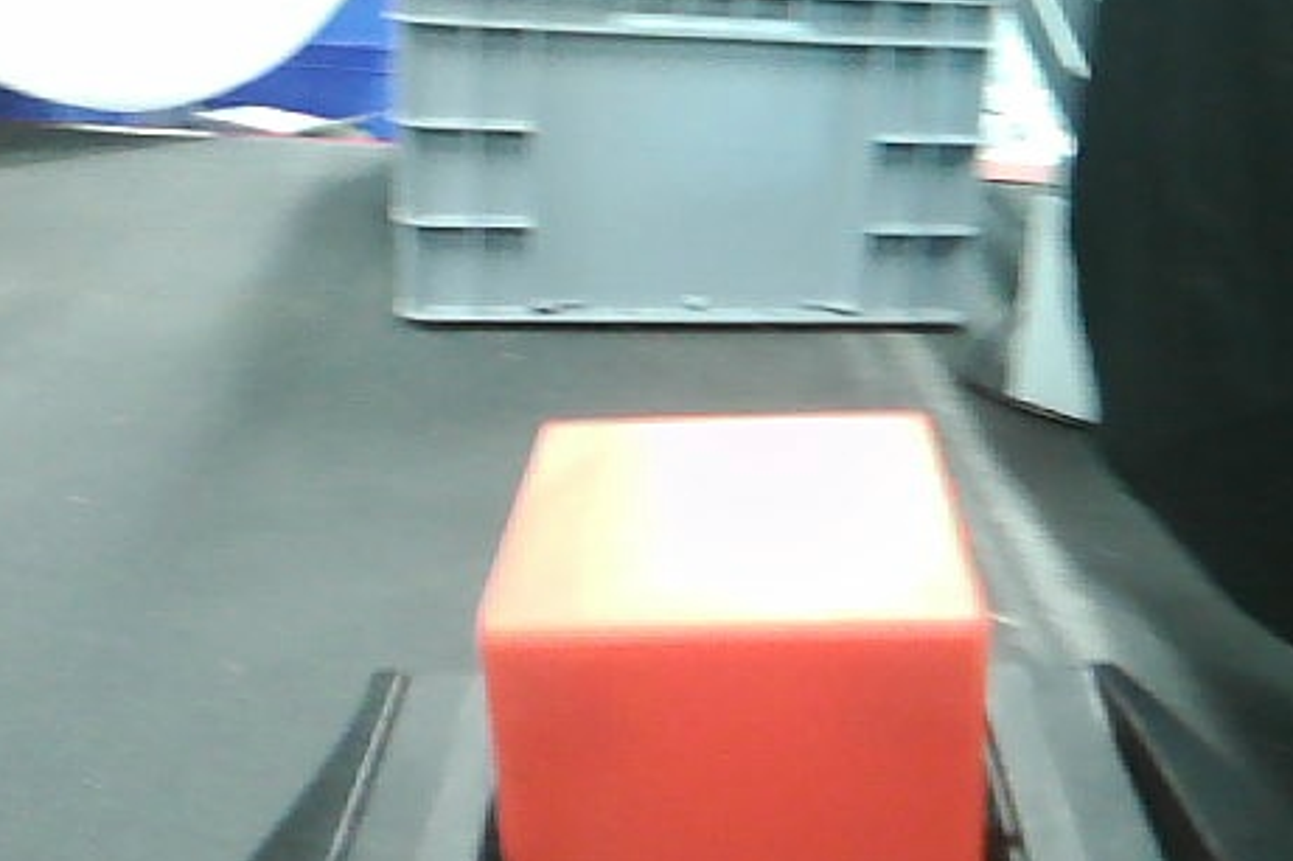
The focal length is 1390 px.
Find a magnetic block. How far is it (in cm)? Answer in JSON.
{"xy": [739, 626], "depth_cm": 8.6}
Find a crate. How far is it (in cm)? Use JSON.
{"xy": [632, 147], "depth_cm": 96.2}
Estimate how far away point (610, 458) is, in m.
0.10
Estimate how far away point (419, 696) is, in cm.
10.7
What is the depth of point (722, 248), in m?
1.00
